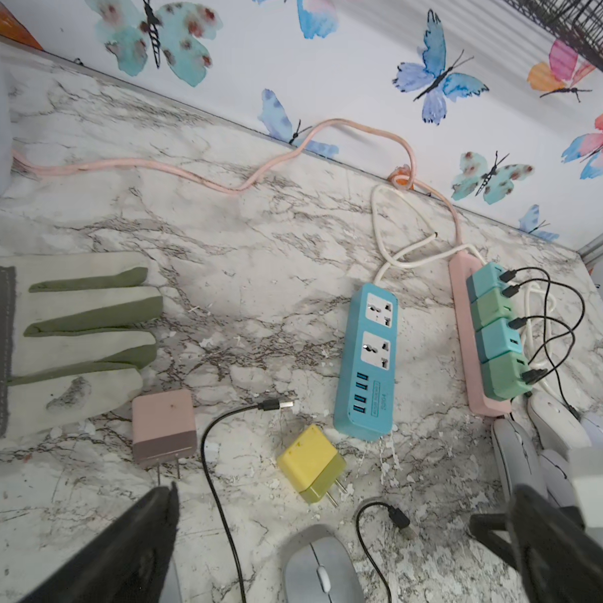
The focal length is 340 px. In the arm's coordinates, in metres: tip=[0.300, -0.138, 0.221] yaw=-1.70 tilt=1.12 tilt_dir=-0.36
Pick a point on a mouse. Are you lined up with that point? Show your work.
Mouse: at (319, 570)
Where the gripper would land if it went straight down: (213, 531)
Error right in the image ≈ 0.078 m
Error up in the image ≈ -0.023 m
Image right, in the arm's axes = (cos(yaw), sin(yaw)) = (cos(-1.70), sin(-1.70)) = (-0.129, -0.992)
Image up, in the arm's axes = (-sin(yaw), cos(yaw)) = (0.992, -0.129)
Move = error right × image right + error up × image up = 0.078 × (-0.129, -0.992) + (-0.023) × (0.992, -0.129) = (-0.033, -0.074) m
Target = tip + move = (0.300, -0.138) + (-0.033, -0.074) = (0.267, -0.212) m
Distance to move = √((-0.033)² + (-0.074)²) = 0.081 m
Lined up (within 0.02 m)? 0.081 ≥ 0.02, so no
